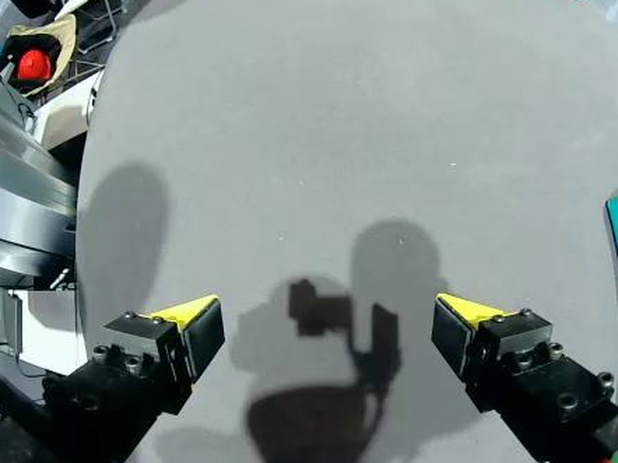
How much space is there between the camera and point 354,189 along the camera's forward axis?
25.0 centimetres

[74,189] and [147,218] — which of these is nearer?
[147,218]

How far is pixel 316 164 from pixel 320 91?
80mm

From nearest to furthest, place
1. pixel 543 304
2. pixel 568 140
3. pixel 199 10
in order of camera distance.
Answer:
pixel 543 304, pixel 568 140, pixel 199 10

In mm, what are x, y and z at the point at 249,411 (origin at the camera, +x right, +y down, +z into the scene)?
(-54, 161, 224)

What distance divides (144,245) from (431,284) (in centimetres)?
26.6

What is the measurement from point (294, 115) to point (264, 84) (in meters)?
0.05

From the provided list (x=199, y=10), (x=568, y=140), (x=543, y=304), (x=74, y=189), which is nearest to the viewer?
(x=543, y=304)

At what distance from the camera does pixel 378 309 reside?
22.9 cm

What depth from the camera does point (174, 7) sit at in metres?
0.33

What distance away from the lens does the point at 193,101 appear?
0.29 meters

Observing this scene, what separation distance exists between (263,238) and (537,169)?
0.907 feet

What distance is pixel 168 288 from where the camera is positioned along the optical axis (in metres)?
0.25

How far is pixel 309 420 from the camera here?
8.56 inches

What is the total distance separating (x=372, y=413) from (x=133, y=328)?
0.699ft

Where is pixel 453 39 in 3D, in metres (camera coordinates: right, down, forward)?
(0.171, -0.223, 0.267)

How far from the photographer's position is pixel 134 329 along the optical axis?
2.89 inches

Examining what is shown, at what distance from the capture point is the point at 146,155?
0.28 m

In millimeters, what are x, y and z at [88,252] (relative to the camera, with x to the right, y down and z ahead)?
(-251, 33, 271)

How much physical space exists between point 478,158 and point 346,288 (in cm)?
17.2

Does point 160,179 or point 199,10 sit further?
point 199,10

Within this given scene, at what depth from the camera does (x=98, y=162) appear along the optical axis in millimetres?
291

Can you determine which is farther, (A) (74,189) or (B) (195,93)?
(A) (74,189)
